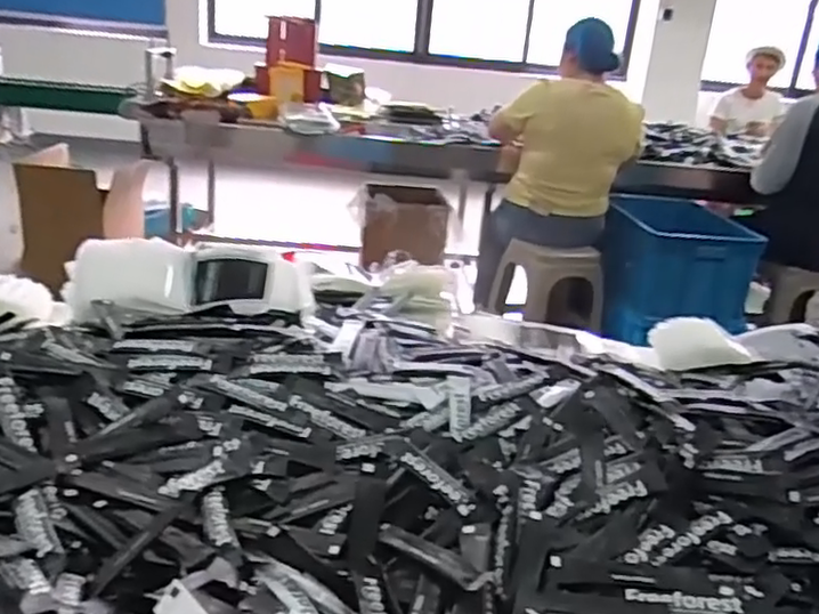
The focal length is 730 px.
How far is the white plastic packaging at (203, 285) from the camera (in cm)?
91.6
